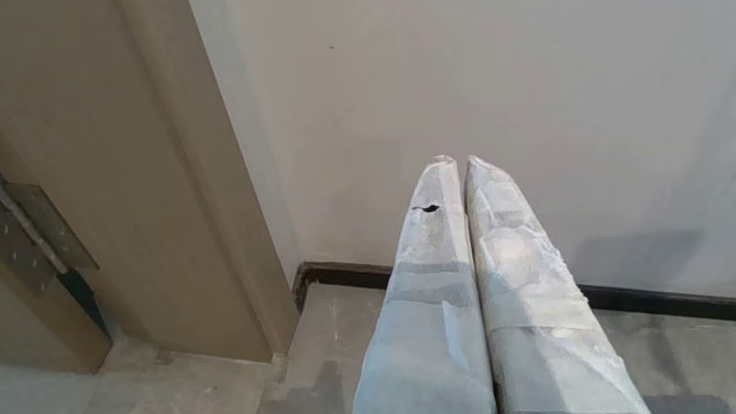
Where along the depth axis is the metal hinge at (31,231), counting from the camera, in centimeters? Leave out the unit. 76.4
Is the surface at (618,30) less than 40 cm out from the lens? No.
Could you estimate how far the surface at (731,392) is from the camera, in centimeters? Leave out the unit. 78.6
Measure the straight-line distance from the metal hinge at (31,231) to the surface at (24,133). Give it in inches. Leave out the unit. 7.7
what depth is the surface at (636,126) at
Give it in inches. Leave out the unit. 25.6
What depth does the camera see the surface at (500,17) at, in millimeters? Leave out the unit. 588
